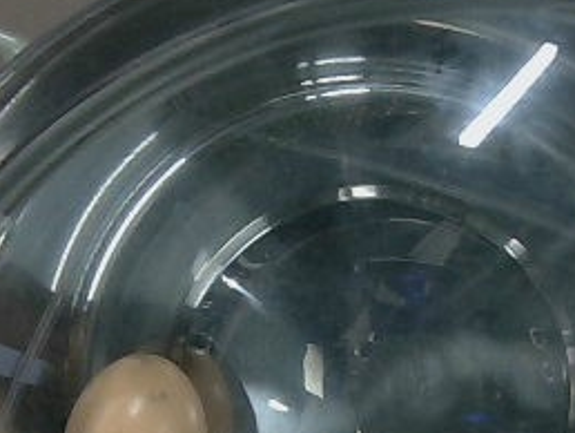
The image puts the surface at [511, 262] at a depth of 31.0 centimeters.
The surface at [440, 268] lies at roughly 31.2 centimeters from the camera.
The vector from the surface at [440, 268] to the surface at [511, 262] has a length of 2.2 centimeters.
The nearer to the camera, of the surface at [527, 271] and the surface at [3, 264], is the surface at [3, 264].
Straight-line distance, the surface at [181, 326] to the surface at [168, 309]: 0.7 centimeters.
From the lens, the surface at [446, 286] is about 31.3 centimeters away.
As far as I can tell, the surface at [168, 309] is 29.8 centimeters from the camera.
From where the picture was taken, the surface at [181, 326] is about 30.1 centimeters away.
